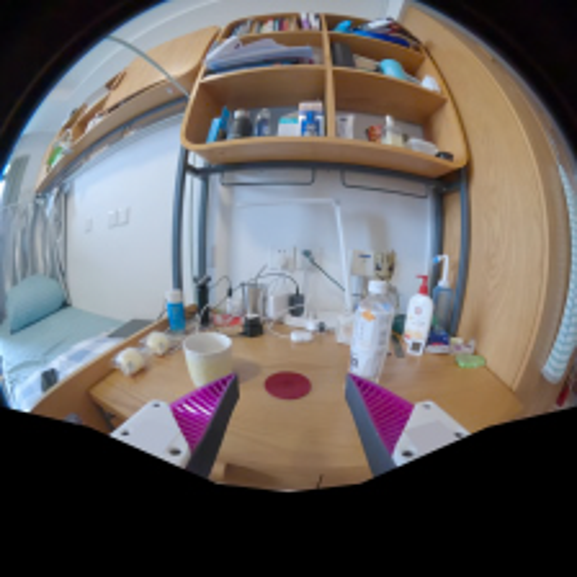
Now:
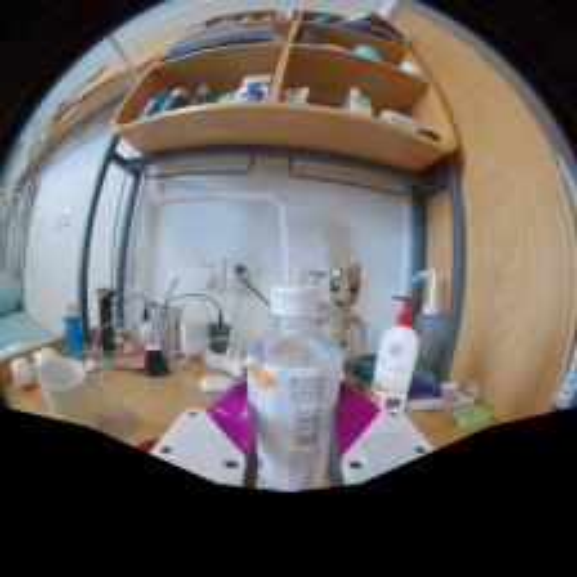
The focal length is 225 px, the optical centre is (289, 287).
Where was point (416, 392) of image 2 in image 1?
[431, 341]
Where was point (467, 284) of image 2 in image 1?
[470, 267]
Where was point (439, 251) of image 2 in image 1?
[452, 239]
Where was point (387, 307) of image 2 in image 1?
[413, 280]
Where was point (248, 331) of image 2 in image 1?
[316, 298]
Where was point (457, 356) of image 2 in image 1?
[463, 319]
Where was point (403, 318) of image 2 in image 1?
[423, 289]
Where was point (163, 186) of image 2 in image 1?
[232, 188]
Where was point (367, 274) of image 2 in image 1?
[399, 256]
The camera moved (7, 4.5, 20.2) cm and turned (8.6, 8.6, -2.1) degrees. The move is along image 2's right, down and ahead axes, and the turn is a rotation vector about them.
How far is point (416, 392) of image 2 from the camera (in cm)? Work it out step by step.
In image 1: (431, 341)
Lens distortion: too large to triangulate
Estimated depth: about 32.7 cm
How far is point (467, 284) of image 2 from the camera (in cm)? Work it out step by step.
In image 1: (470, 267)
Lens distortion: too large to triangulate
Estimated depth: about 36.3 cm
